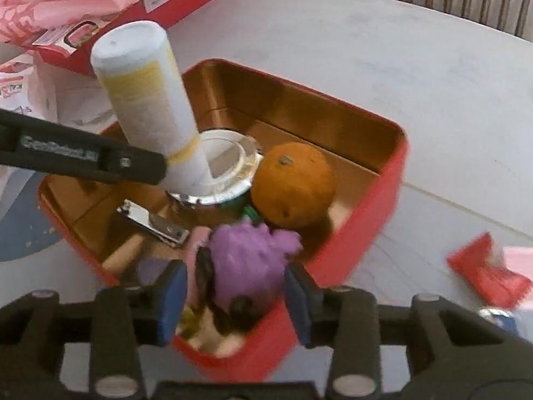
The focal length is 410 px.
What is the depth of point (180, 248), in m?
0.268
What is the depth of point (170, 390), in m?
0.057
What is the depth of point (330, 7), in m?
0.495
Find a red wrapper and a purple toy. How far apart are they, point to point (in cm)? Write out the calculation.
Red wrapper: at (499, 286), depth ≈ 19.8 cm
Purple toy: at (249, 257), depth ≈ 20.4 cm
Difference across the image ≈ 15.2 cm
Depth difference = 20.4 − 19.8 = 0.6 cm
Total distance = √(difference across the image² + depth difference²) = √(15.2² + 0.6²) = 15.2 cm
